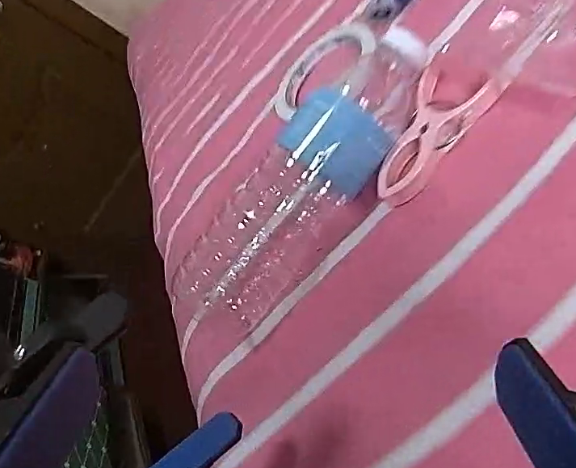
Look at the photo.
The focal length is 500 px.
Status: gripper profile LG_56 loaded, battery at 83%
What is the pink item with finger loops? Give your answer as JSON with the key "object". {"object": "scissors"}
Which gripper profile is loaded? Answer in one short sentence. The loaded gripper profile is LG_56.
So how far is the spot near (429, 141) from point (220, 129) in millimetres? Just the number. 292
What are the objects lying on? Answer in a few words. Pink fabric with white stripes
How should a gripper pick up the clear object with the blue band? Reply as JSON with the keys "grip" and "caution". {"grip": "close the fingers across its narrow width, near the middle", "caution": "squeeze gently, as the thin clear plastic could crumple"}
